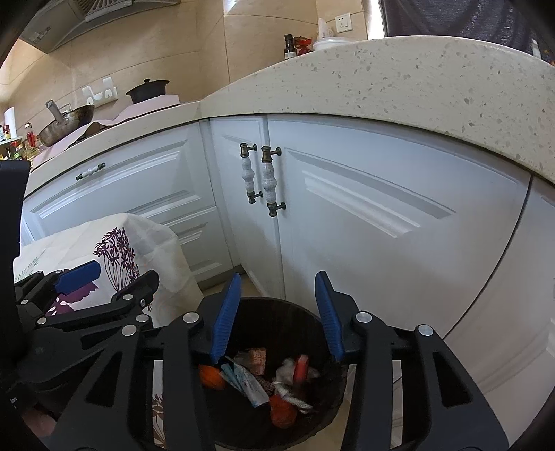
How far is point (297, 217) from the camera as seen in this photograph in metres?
0.338

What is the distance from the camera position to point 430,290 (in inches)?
6.10

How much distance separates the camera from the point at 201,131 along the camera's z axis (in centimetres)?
61.5

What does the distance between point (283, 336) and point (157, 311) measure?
24.7 centimetres

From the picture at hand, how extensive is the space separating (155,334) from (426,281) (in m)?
0.207

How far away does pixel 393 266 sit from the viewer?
0.192m

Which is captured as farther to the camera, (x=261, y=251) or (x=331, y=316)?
(x=261, y=251)

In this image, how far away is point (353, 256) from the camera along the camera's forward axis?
0.807 feet

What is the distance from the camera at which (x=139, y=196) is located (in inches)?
23.38

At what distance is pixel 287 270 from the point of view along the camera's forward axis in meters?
0.455

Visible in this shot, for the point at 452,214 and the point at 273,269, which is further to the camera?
the point at 273,269

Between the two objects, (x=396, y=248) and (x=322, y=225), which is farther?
(x=322, y=225)

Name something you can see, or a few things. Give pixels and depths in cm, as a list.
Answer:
- dark bin (278,309): 35.7 cm
- red can (301,368): 31.2 cm

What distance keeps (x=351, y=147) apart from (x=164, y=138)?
596 mm

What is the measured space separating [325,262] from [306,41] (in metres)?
0.789

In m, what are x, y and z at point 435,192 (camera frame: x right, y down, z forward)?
(0.118, -0.024, 0.128)

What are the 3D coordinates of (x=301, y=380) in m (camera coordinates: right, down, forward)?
(0.041, 0.276, 0.303)

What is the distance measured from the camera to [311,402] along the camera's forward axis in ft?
0.892
